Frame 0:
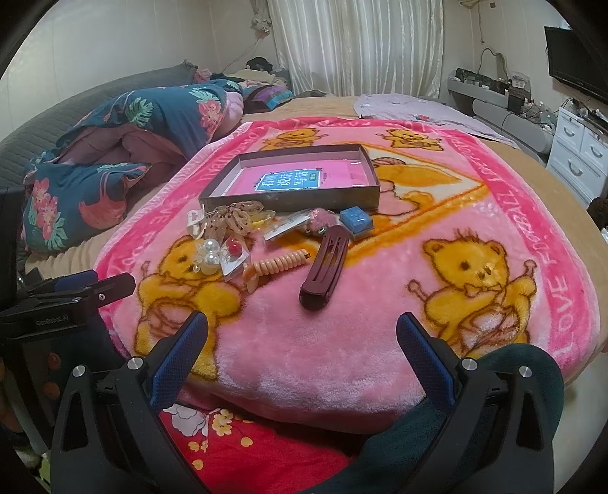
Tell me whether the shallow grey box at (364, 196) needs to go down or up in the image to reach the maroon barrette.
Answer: down
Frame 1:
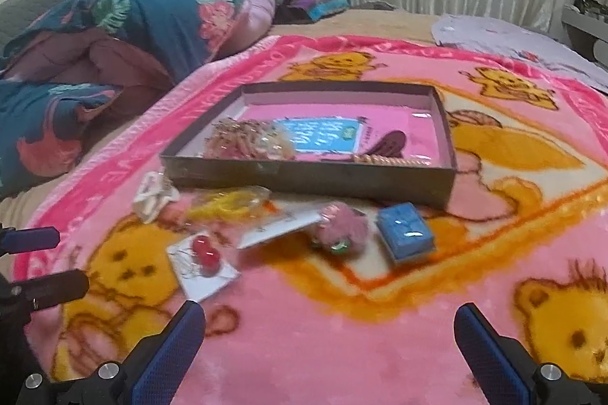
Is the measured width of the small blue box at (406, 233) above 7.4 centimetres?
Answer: No
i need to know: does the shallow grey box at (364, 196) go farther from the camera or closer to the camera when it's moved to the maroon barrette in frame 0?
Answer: closer
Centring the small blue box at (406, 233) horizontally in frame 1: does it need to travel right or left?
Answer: left
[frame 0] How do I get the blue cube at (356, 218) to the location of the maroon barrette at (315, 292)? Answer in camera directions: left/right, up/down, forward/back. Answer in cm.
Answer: left: 5.7, down: 8.2 and back: 7.2
